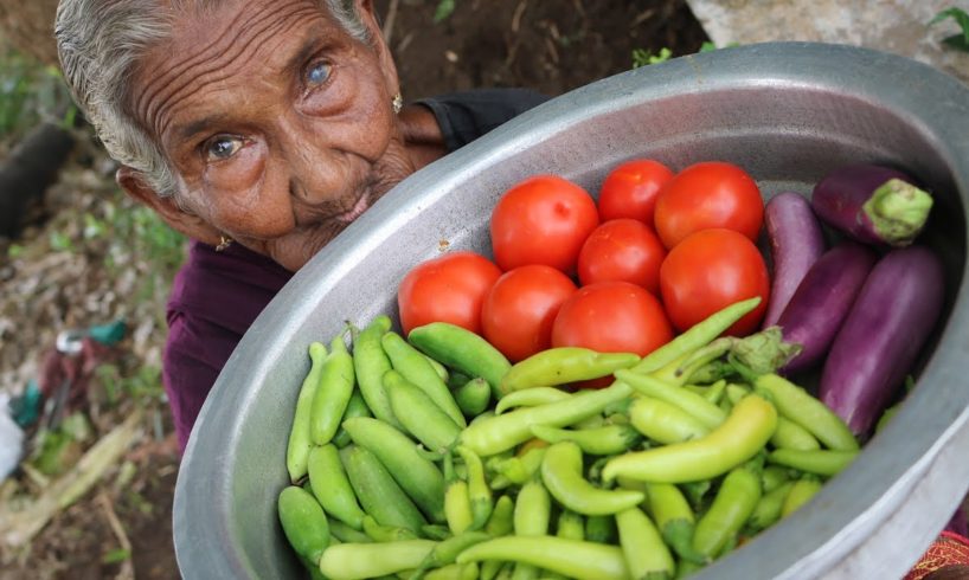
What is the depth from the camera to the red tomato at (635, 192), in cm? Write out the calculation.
Edges: (604, 178), (671, 178)
Actual size parallel to the image plane: about 3.3 cm
Size in the image = 671 - 604 = 67 px
Focal length: about 1990 px
Distance from the camera = focal length * actual size / size in the image = 1990 * 3.3 / 67 = 98.0 cm
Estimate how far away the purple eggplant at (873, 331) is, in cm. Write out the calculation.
Edges: (931, 250), (840, 418)
Actual size parallel to the image plane: about 8.3 cm
Size in the image = sqrt((931 - 840)^2 + (418 - 250)^2) = 191 px
Distance from the camera = focal length * actual size / size in the image = 1990 * 8.3 / 191 = 86.5 cm
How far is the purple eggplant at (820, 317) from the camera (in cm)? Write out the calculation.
Edges: (857, 243), (782, 372)
Actual size parallel to the image plane: about 6.7 cm
Size in the image = sqrt((857 - 782)^2 + (372 - 243)^2) = 149 px
Distance from the camera = focal length * actual size / size in the image = 1990 * 6.7 / 149 = 89.5 cm
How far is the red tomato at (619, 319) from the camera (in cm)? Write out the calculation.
Edges: (553, 323), (673, 335)
Actual size parallel to the image plane: about 5.5 cm
Size in the image = sqrt((673 - 553)^2 + (335 - 323)^2) = 121 px
Distance from the camera = focal length * actual size / size in the image = 1990 * 5.5 / 121 = 90.5 cm
